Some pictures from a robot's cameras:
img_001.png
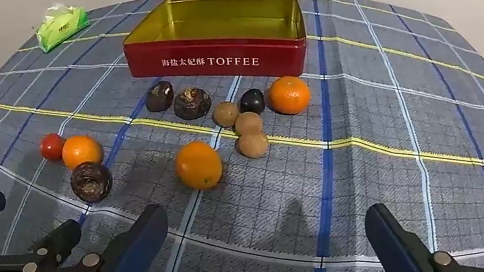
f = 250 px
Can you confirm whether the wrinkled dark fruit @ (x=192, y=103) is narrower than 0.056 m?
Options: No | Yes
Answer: Yes
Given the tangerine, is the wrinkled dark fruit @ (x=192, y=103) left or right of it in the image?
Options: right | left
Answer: right
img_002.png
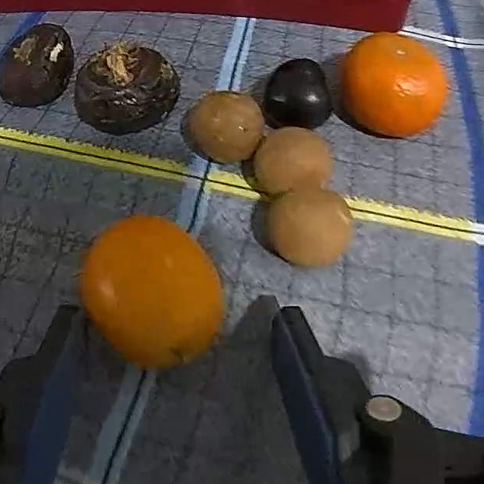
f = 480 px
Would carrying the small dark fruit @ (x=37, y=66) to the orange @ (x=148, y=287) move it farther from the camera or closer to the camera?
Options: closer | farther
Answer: closer
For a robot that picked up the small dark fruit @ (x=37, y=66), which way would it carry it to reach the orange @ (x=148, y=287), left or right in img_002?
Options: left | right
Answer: right
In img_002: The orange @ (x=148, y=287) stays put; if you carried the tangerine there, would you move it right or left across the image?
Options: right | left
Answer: left
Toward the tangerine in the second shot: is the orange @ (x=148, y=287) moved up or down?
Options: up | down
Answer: up
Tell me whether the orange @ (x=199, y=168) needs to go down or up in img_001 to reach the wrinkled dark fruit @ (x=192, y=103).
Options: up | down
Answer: up
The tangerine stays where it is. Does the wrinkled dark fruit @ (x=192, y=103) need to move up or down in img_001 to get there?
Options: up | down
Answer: down
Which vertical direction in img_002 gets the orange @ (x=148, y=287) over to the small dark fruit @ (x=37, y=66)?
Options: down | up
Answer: up
